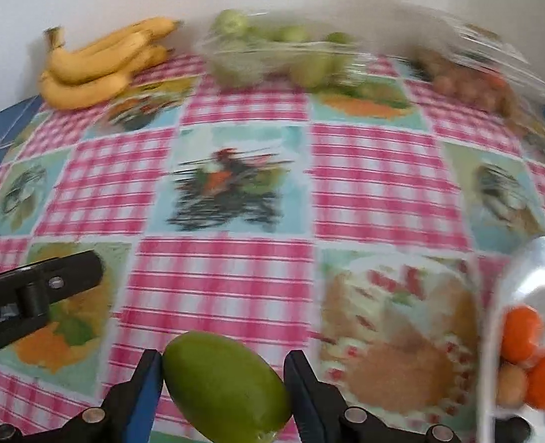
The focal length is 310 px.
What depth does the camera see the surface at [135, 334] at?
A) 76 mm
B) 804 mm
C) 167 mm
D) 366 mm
C

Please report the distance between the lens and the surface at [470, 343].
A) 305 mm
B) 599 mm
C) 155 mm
C

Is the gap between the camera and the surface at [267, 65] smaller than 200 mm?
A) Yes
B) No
B

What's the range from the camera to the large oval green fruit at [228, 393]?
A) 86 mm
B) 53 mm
A

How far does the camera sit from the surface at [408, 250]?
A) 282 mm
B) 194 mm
B

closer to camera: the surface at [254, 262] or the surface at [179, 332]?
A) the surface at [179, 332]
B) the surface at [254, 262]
A

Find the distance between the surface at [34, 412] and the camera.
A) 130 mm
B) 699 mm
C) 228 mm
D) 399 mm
A

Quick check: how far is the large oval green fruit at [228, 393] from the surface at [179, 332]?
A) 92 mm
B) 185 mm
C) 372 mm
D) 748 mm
A

